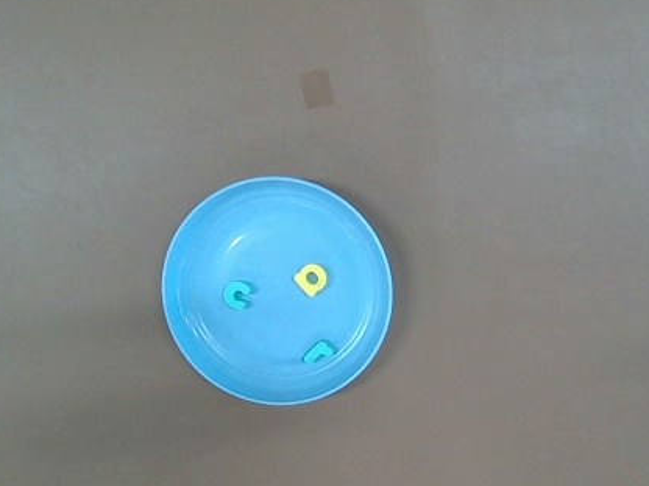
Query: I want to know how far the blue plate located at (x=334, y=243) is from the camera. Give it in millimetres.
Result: 527 mm
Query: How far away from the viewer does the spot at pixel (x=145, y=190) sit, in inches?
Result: 21.5 in
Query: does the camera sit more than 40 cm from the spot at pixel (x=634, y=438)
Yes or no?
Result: yes
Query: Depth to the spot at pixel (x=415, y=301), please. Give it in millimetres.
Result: 530 mm
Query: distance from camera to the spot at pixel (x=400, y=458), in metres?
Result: 0.545 m
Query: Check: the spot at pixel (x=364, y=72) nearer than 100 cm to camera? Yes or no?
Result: yes
